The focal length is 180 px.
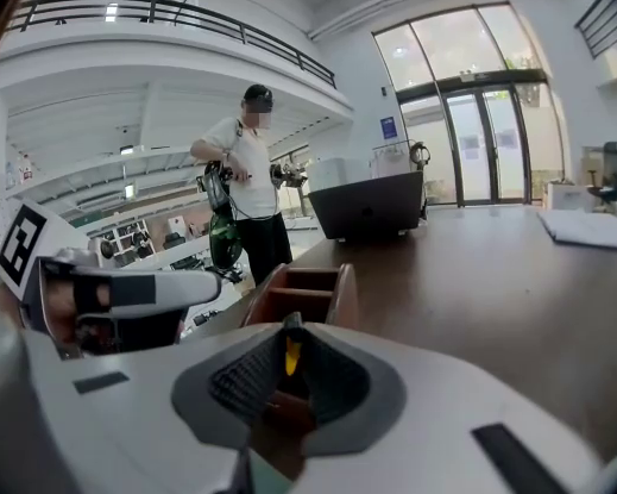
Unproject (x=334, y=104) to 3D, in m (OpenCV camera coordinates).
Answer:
(0.521, -2.598, 2.716)

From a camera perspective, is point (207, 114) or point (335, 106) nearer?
point (207, 114)

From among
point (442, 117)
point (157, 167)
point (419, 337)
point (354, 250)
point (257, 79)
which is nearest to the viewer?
point (419, 337)

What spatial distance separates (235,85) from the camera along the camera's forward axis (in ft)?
4.61

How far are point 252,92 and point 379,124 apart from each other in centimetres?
345.6

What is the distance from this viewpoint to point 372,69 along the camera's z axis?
8.823 ft

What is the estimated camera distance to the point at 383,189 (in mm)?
419

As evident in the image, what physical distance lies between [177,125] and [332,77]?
3386 mm

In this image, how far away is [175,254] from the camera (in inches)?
58.06

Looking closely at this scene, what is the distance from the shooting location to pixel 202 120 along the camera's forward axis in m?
2.21

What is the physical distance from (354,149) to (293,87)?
2148 millimetres

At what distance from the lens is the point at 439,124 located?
8.991 feet

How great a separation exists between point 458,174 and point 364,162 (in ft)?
6.63

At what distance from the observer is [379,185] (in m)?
0.41

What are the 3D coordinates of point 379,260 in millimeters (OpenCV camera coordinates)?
(188, 36, 461)

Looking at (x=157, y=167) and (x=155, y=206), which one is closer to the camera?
(x=155, y=206)

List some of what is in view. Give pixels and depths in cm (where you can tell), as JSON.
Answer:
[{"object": "knife", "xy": [290, 355]}, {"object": "closed laptop", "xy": [371, 202], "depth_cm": 46.0}, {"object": "person", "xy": [253, 194], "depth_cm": 89.6}]

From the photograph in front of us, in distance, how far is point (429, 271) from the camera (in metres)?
0.36
